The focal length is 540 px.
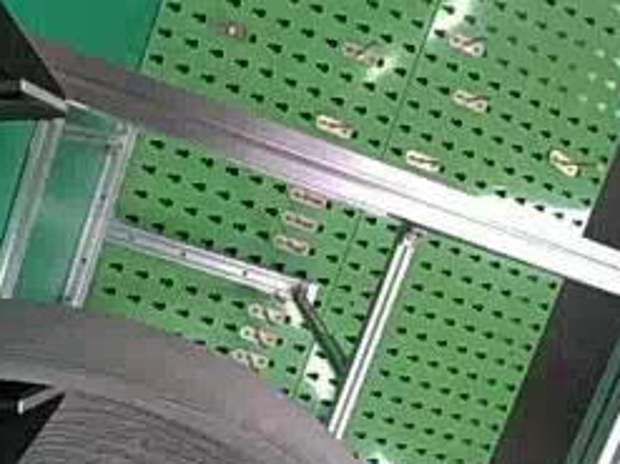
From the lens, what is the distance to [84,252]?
99.0cm

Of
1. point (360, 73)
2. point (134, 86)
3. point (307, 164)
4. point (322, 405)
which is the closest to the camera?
point (134, 86)

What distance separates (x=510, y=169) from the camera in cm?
116.2

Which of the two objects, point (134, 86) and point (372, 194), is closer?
point (134, 86)

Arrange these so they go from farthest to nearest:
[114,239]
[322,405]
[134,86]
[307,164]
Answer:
[322,405] > [114,239] > [307,164] > [134,86]

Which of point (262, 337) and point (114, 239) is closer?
point (114, 239)

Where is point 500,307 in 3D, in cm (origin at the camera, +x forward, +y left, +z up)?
(120.4, -42.1, -16.7)

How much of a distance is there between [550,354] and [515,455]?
257mm

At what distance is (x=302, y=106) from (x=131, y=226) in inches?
15.80

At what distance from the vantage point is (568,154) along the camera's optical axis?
1182 mm

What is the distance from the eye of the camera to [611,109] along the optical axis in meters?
1.186

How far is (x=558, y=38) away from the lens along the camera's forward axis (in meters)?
1.143

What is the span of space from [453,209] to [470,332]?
3.314ft

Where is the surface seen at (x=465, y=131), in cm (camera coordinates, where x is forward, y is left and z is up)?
(113.3, -32.1, 20.7)

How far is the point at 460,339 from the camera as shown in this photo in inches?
47.10

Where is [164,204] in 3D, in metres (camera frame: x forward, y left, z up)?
(1.042, 0.282, 0.053)

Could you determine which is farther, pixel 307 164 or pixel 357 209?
pixel 357 209

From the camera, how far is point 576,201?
1.201 meters

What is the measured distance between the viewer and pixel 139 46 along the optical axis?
3.116 feet

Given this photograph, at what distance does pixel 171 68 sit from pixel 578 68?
0.840 m

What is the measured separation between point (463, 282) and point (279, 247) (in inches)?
16.07

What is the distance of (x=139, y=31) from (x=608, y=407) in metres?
0.878

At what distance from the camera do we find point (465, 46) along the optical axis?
3.635 feet
